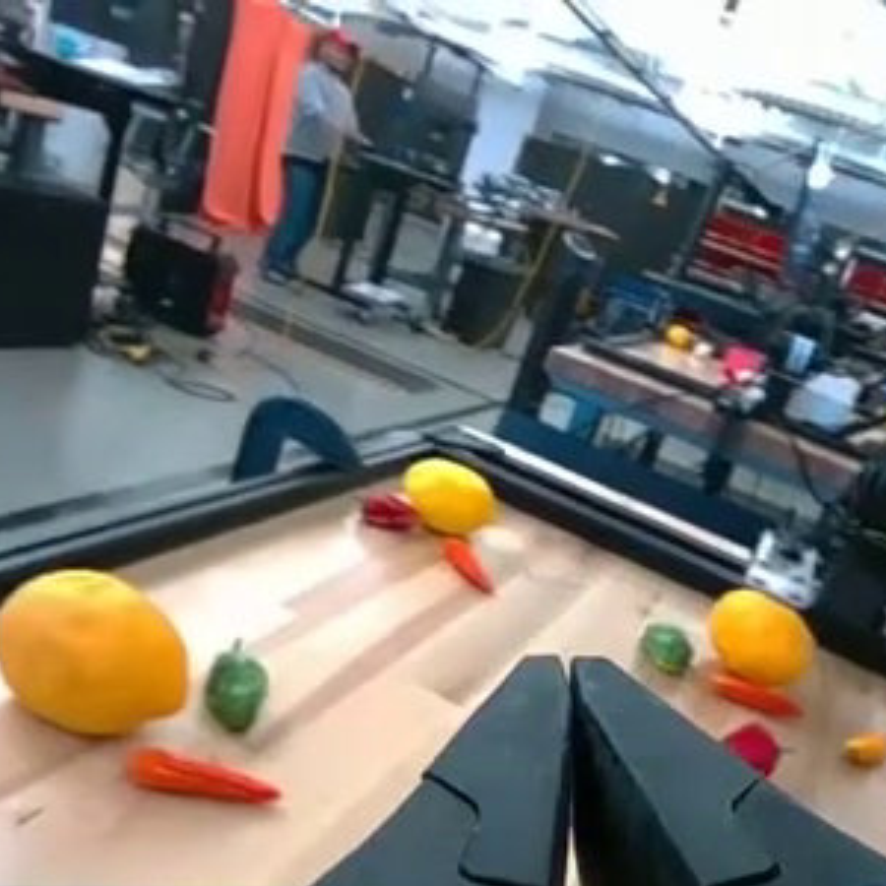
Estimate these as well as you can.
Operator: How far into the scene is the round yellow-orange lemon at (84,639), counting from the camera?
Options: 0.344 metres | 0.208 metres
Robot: 0.344 metres
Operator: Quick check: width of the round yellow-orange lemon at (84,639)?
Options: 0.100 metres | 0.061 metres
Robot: 0.061 metres
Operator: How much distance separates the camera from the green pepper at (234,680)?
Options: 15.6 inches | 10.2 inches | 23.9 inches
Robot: 15.6 inches
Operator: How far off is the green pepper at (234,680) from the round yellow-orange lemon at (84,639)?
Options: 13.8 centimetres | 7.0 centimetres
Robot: 7.0 centimetres
